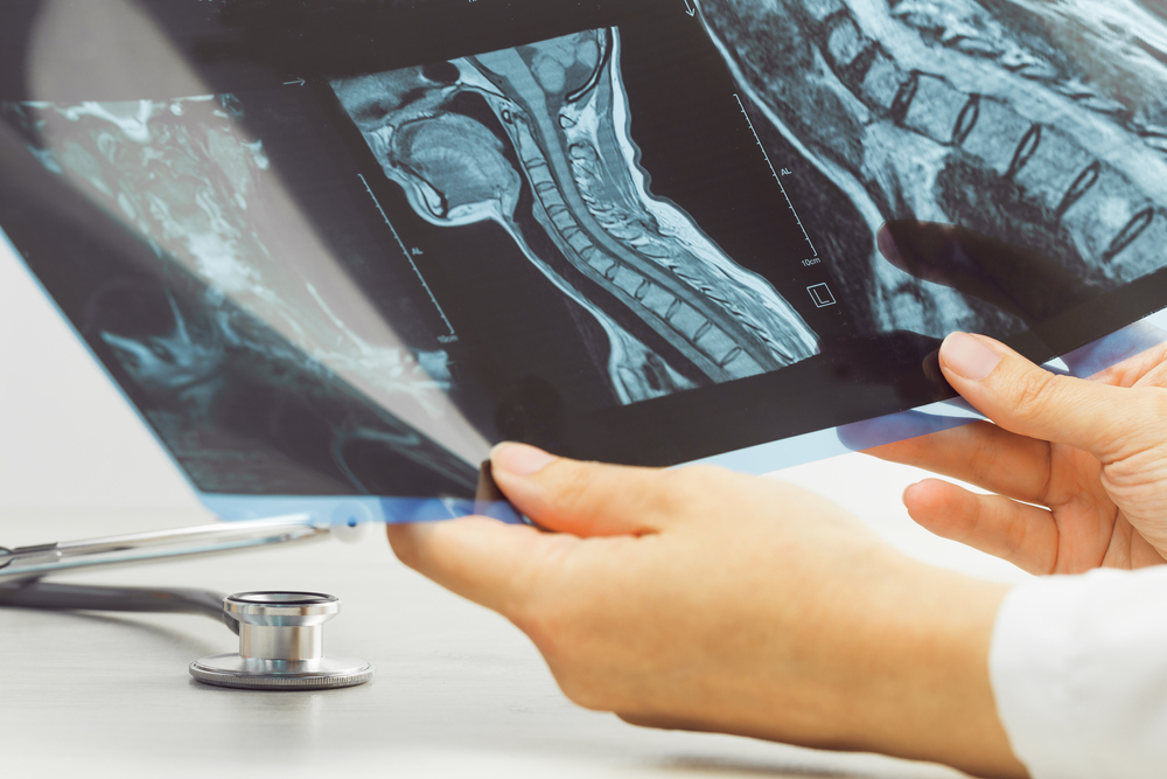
Compute the real length of the stethoscope chest piece. (in metres) No need to be exact. Digits only.
Answer:
0.04
